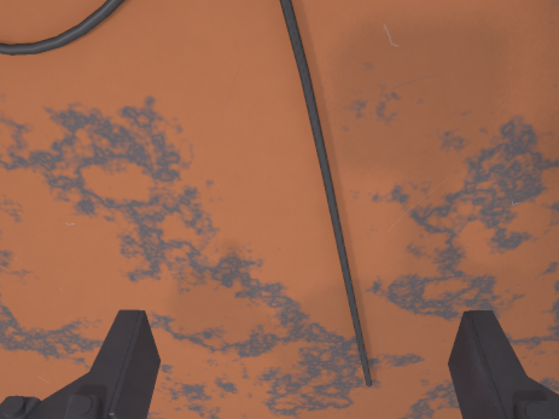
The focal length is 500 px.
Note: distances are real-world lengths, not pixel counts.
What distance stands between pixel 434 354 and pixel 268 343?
0.340 ft

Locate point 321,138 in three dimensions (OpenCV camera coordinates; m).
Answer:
(0.018, -0.030, 0.213)

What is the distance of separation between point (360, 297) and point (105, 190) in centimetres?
14.7

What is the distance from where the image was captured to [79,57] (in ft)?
0.64

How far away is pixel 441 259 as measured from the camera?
26.0cm

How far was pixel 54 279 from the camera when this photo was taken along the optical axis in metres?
0.27

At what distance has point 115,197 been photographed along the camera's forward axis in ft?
0.77

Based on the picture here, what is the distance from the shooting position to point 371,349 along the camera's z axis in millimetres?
307

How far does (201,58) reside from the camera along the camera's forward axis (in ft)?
0.64

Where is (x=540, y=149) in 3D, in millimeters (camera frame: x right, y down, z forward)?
(112, -26, 220)

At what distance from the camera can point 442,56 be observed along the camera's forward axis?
19.5 cm

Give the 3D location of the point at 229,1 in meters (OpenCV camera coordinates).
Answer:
(-0.018, -0.074, 0.183)

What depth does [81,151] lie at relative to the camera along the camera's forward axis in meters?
0.22

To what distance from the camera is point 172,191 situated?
234mm
